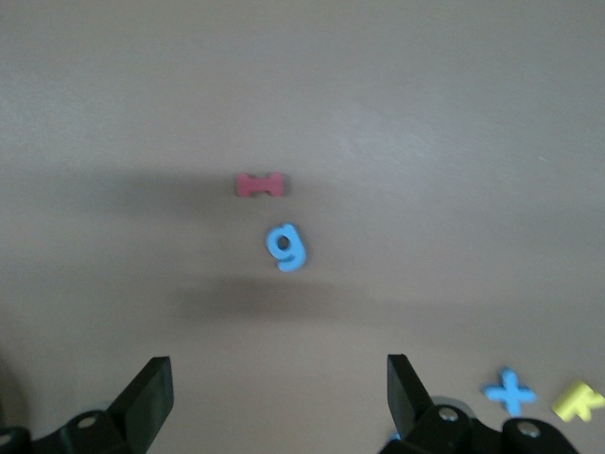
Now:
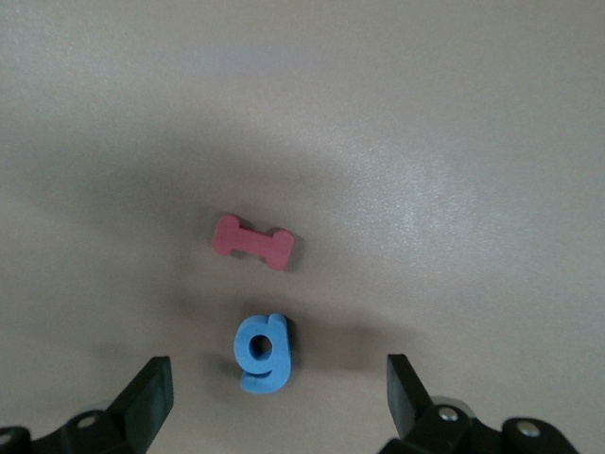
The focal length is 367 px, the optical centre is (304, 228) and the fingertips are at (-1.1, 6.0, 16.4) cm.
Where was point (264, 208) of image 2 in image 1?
[259, 163]
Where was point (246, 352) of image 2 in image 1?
[275, 248]
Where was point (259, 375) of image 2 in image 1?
[286, 260]
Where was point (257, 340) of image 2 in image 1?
[280, 240]
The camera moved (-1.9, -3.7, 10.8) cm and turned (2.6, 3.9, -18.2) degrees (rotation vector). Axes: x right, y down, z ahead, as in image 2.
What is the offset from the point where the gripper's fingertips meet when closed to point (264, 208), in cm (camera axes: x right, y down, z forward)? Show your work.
In image 1: (259, 163)
Lens distortion: small
Without the rotation = (259, 163) rotated by (-2.6, -3.9, 18.2) degrees = (254, 165)
Parallax in y = 165 − 208 = -43 px
Pixels from centre = 165 − 228 = -63 px
Depth = (focal length × move down − pixels from centre × move ahead) / parallax = (367 × (-3.7) − (-63) × 10.8) / (-43) = (-1357.9 − (-680.4)) / (-43) = -677.5 / (-43) = 15.8 cm
Right of the camera = (x − centre x) × depth / focal length = (264 − 304) × 15.8 / 367 = -1.7 cm
Down from the camera = (y − centre y) × depth / focal length = (208 − 228) × 15.8 / 367 = -0.9 cm
From the fingertips = (right, down, depth) − fingertips = (-1.7, -0.9, 15.8) − (-1.1, 6.0, 16.4) = (-0.6, -6.9, -0.6) cm
Between the fingers? no
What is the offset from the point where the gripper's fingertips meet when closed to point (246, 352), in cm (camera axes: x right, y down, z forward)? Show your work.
In image 1: (275, 248)
Lens distortion: small
Without the rotation = (275, 248) rotated by (-2.6, -3.9, 18.2) degrees = (242, 251)
Parallax in y = 251 − 352 = -101 px
Pixels from centre = 251 − 228 = 23 px
Depth = (focal length × move down − pixels from centre × move ahead) / parallax = (367 × (-3.7) − 23 × 10.8) / (-101) = (-1357.9 − 248.4) / (-101) = -1606.3 / (-101) = 15.9 cm
Right of the camera = (x − centre x) × depth / focal length = (246 − 304) × 15.9 / 367 = -2.5 cm
Down from the camera = (y − centre y) × depth / focal length = (352 − 228) × 15.9 / 367 = 5.4 cm
From the fingertips = (right, down, depth) − fingertips = (-2.5, 5.4, 15.9) − (-1.1, 6.0, 16.4) = (-1.4, -0.6, -0.5) cm
Between the fingers? yes
